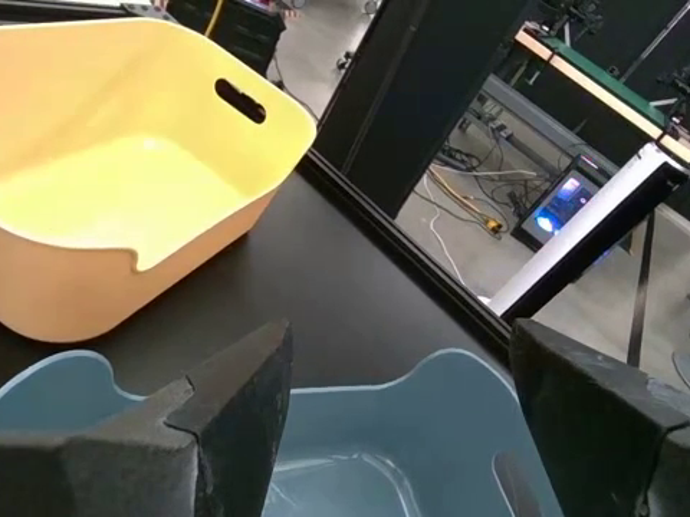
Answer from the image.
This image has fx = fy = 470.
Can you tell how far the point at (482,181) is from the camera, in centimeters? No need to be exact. 306 centimeters
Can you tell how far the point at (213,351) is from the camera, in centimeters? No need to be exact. 37 centimeters
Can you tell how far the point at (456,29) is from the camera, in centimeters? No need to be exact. 130 centimeters
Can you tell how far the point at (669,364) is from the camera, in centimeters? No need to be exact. 238 centimeters
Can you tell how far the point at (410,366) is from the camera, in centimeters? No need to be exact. 45 centimeters
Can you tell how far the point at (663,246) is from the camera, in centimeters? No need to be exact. 361 centimeters
